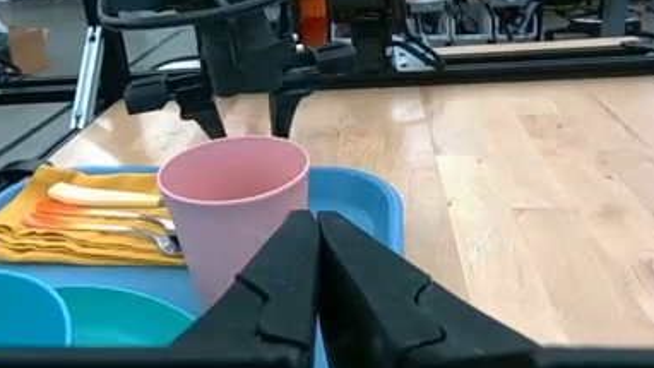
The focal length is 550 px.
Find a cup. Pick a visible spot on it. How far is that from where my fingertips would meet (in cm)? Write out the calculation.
Where the fingertips would meet: at (311, 232), depth: about 10.9 cm
Cup: at (233, 184), depth: about 33.3 cm
Forward = object depth - fingertip depth = 33.3 - 10.9 = 22.4 cm
Right of the fingertips: about -2.5 cm
Down from the fingertips: about 0.9 cm
Straight-line distance = sqrt(forward^2 + right^2 + down^2) = sqrt(22.4^2 + (-2.5)^2 + 0.9^2) = 22.6 cm
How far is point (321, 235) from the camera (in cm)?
9.0
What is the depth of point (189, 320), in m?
0.290
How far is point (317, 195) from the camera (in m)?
0.473
